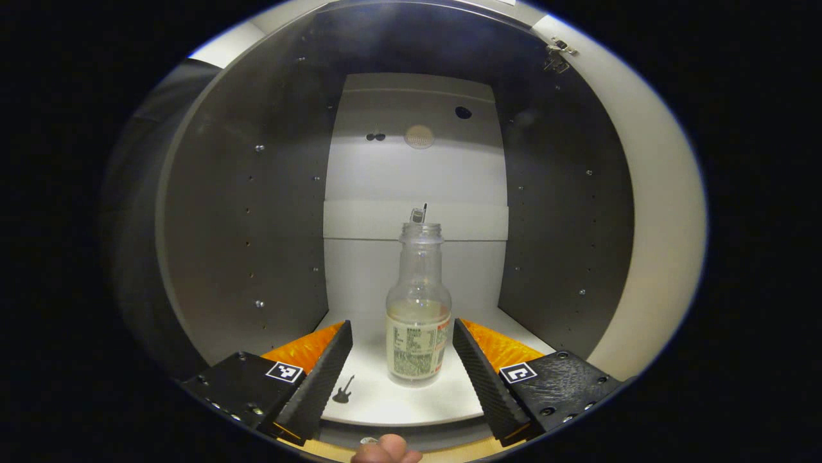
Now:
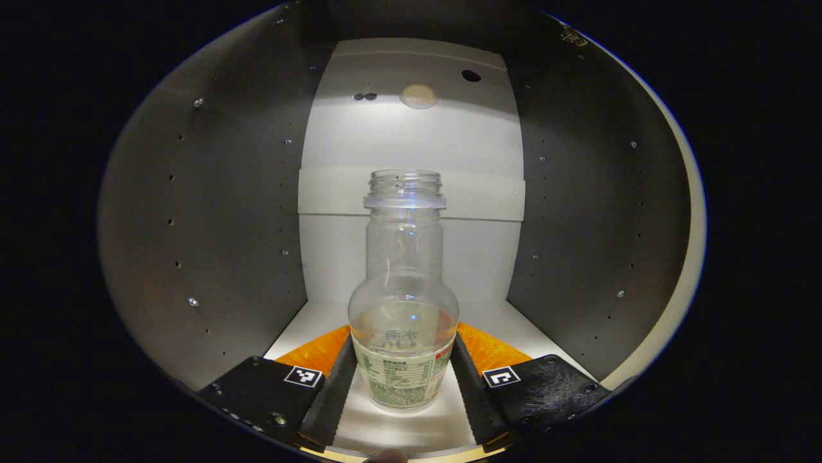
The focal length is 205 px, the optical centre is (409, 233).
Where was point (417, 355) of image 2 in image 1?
[428, 325]
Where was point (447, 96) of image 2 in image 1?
[443, 135]
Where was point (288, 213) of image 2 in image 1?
[316, 237]
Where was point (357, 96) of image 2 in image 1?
[368, 137]
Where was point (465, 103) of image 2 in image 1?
[458, 142]
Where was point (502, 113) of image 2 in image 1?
[489, 147]
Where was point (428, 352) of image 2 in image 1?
[435, 323]
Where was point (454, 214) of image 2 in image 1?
[452, 237]
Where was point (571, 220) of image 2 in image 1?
[543, 238]
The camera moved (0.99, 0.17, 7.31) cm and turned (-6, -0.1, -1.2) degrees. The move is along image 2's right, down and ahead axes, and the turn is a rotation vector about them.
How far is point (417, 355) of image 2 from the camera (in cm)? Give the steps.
In image 1: (428, 325)
Lens distortion: too large to triangulate
Depth by eye ≈ 8.0 cm
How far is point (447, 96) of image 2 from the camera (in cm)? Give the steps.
In image 1: (443, 135)
Lens distortion: too large to triangulate
Depth by eye ≈ 26.3 cm
